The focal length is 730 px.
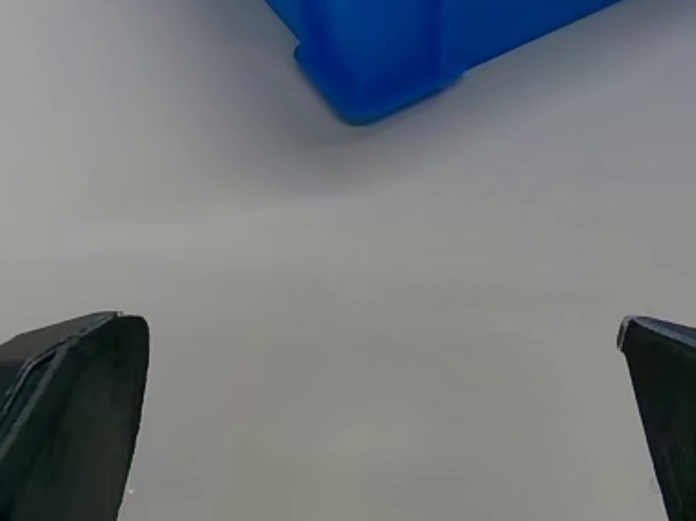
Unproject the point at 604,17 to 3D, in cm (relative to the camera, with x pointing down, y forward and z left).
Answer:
(-9.4, 28.3, -9.9)

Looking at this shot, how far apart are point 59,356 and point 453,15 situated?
8.42 inches

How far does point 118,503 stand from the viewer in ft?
0.284

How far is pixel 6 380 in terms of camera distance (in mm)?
68

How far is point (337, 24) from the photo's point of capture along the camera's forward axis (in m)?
0.245

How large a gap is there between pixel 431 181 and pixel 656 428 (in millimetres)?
157

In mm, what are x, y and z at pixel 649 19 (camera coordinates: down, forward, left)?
(-93, 278, -115)

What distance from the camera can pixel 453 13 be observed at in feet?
0.828

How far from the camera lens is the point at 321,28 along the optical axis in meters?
0.256

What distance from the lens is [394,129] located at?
0.845ft

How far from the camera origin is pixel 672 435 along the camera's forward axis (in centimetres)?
8.6

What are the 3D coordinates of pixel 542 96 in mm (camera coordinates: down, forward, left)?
(-58, 258, -68)

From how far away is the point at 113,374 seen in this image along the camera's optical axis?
85 mm

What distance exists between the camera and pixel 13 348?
2.94 inches
